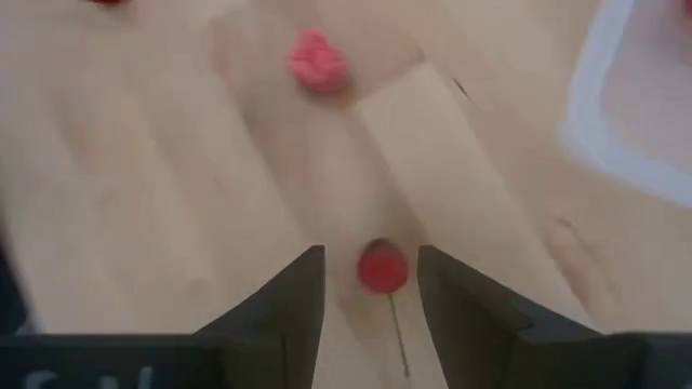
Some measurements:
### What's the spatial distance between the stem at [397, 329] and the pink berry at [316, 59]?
124 millimetres

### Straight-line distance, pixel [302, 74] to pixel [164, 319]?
139 millimetres

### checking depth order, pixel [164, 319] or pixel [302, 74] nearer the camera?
pixel [302, 74]

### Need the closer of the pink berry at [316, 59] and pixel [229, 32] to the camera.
the pink berry at [316, 59]

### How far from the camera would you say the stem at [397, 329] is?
159 millimetres

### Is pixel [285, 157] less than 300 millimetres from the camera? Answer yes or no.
yes

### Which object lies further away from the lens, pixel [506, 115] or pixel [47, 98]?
pixel [47, 98]

